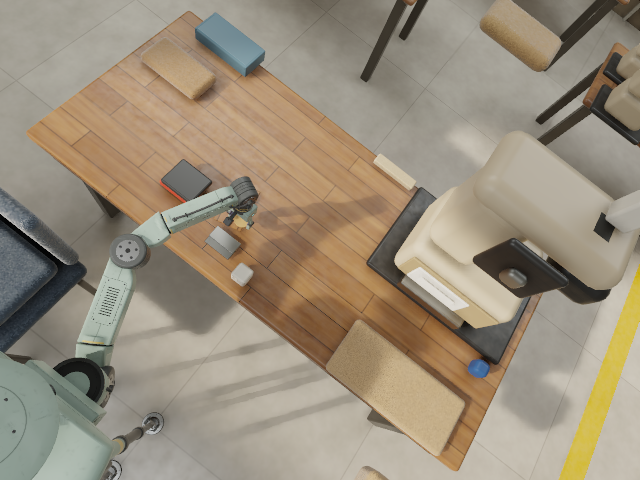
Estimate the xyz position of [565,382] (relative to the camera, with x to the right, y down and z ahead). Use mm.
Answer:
(1485, 862, 2539)

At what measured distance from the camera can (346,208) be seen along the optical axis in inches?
66.29

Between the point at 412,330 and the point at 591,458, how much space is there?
1.743 m

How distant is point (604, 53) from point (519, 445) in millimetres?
3292

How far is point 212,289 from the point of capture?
7.319 feet

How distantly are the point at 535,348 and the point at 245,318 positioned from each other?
1762mm

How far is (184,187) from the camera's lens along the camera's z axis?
149.9 cm

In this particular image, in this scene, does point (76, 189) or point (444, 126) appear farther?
point (444, 126)

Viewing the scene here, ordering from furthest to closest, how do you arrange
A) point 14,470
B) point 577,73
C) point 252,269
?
1. point 577,73
2. point 252,269
3. point 14,470

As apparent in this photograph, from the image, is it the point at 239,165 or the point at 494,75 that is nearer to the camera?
the point at 239,165

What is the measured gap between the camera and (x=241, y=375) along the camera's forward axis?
2.132m

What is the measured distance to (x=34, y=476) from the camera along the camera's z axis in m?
0.705

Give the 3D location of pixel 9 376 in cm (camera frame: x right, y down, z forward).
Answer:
(-54.4, 23.9, 73.5)

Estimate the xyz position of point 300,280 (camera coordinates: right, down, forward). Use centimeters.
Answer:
(-7.2, 14.9, 154.8)

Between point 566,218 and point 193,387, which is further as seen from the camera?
point 193,387

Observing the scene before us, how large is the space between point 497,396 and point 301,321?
154.2cm

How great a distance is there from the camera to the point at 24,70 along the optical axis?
2.367m

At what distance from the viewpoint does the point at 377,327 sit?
156.0 centimetres

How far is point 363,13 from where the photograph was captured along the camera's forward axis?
121.90 inches

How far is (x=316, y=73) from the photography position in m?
2.828

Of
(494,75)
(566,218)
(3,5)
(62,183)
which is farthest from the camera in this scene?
(494,75)

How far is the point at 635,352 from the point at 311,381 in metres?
2.155

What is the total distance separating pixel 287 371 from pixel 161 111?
1.384 m
